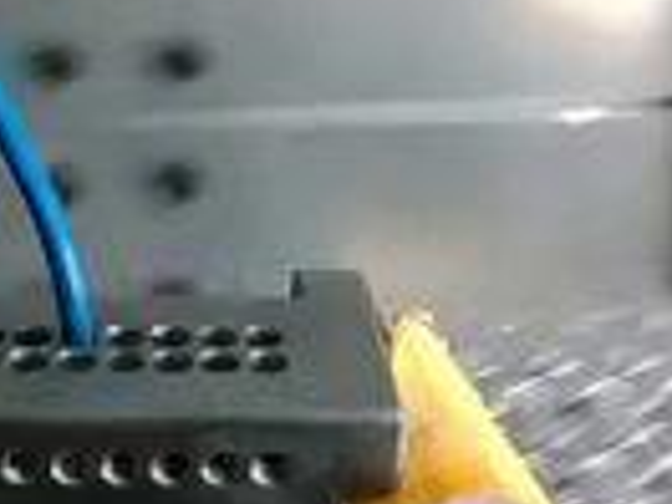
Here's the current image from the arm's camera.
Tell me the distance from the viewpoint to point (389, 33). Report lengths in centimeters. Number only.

37.9

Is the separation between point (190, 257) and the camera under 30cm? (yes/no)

No

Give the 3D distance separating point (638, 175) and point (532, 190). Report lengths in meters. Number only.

0.027

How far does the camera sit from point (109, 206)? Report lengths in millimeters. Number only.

377

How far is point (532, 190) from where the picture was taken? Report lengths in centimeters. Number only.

39.6

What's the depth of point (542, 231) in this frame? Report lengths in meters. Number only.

0.399

